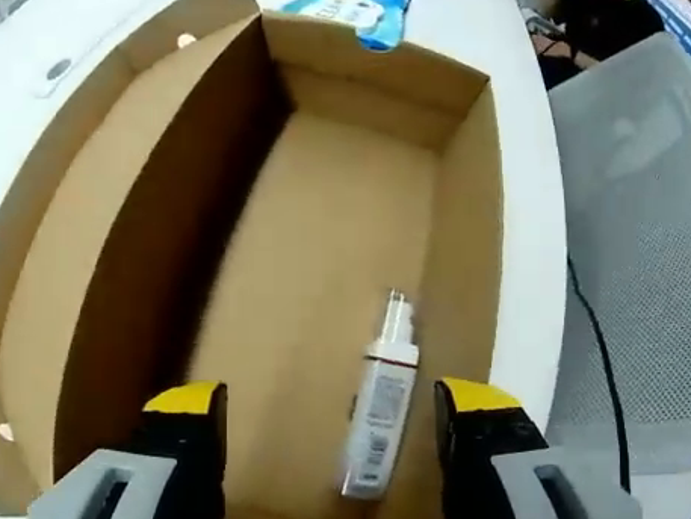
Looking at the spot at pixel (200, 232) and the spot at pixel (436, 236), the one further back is the spot at pixel (436, 236).
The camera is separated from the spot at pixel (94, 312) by 9.5 centimetres.
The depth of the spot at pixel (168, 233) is 14.2 centimetres.
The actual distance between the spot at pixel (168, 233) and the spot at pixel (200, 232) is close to 3.3 centimetres.
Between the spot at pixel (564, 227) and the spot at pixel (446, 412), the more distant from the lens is the spot at pixel (564, 227).
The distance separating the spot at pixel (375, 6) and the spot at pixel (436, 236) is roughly 25.7 centimetres.
